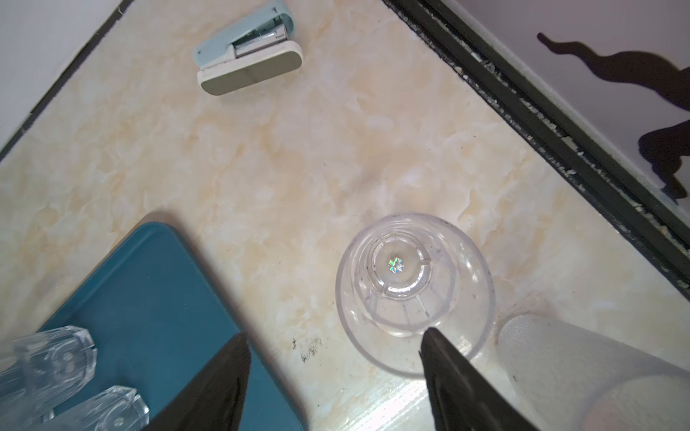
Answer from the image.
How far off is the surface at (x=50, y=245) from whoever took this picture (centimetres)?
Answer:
approximately 29.2 centimetres
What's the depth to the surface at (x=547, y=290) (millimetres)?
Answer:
approximately 201 millimetres
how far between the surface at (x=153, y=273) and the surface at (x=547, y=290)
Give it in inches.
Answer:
approximately 14.9 inches
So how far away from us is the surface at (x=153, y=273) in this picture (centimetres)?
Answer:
approximately 26.1 centimetres
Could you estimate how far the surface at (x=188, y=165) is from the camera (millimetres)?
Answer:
approximately 266 millimetres
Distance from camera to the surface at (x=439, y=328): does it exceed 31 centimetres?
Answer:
nope
